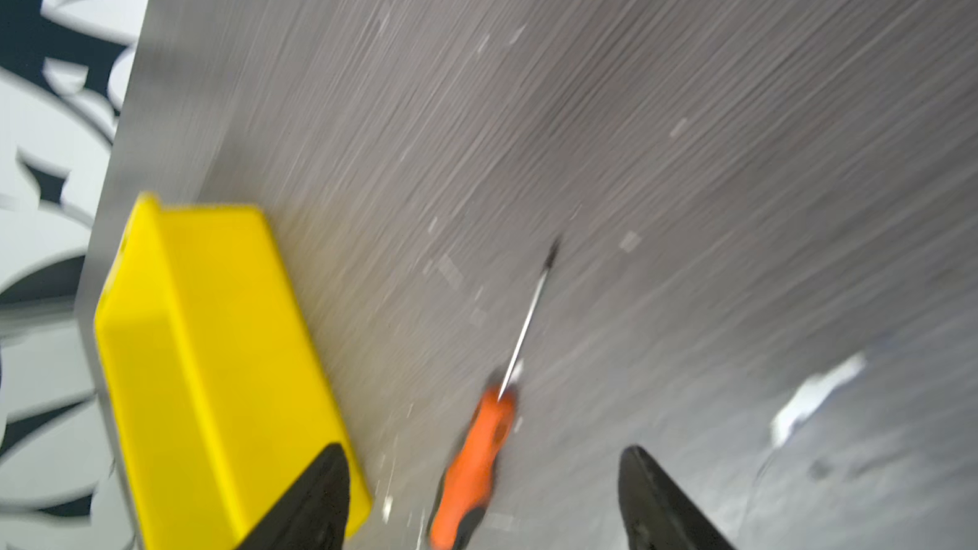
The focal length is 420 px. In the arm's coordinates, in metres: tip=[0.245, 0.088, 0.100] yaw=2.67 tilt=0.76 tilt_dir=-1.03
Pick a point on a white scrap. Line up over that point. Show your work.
White scrap: at (816, 393)
Spot straight below the gripper: (630, 341)
Gap right in the image ≈ 0.059 m
Gap up in the image ≈ -0.004 m
Image right, in the arm's axes = (cos(yaw), sin(yaw)) = (cos(2.67), sin(2.67)) = (-0.891, 0.454)
Image up, in the arm's axes = (-sin(yaw), cos(yaw)) = (-0.454, -0.891)
Move = gap right × image right + gap up × image up = 0.059 × (-0.891, 0.454) + (-0.004) × (-0.454, -0.891) = (-0.051, 0.030) m
New position = tip + move = (0.245, 0.088) + (-0.051, 0.030) = (0.194, 0.118) m
Length of the move = √((-0.051)² + 0.030²) = 0.059 m
Lined up to begin with (within 0.02 m)? 0.059 ≥ 0.02, so no
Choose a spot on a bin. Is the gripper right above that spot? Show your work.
Bin: at (204, 336)
Spot straight below the gripper: (630, 341)
Gap right in the image ≈ -0.221 m
Gap up in the image ≈ -0.025 m
Image right, in the arm's axes = (cos(yaw), sin(yaw)) = (cos(2.67), sin(2.67)) = (-0.891, 0.454)
Image up, in the arm's axes = (-sin(yaw), cos(yaw)) = (-0.454, -0.891)
Move = gap right × image right + gap up × image up = -0.221 × (-0.891, 0.454) + (-0.025) × (-0.454, -0.891) = (0.208, -0.078) m
New position = tip + move = (0.245, 0.088) + (0.208, -0.078) = (0.453, 0.010) m
Length of the move = √(0.208² + (-0.078)²) = 0.222 m
Lined up (within 0.02 m)? 0.222 ≥ 0.02, so no
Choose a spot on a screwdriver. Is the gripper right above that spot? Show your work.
Screwdriver: at (475, 471)
Spot straight below the gripper: (630, 341)
Gap right in the image ≈ -0.068 m
Gap up in the image ≈ -0.072 m
Image right, in the arm's axes = (cos(yaw), sin(yaw)) = (cos(2.67), sin(2.67)) = (-0.891, 0.454)
Image up, in the arm's axes = (-sin(yaw), cos(yaw)) = (-0.454, -0.891)
Move = gap right × image right + gap up × image up = -0.068 × (-0.891, 0.454) + (-0.072) × (-0.454, -0.891) = (0.093, 0.033) m
New position = tip + move = (0.245, 0.088) + (0.093, 0.033) = (0.338, 0.121) m
Length of the move = √(0.093² + 0.033²) = 0.099 m
Lined up (within 0.02 m)? 0.099 ≥ 0.02, so no
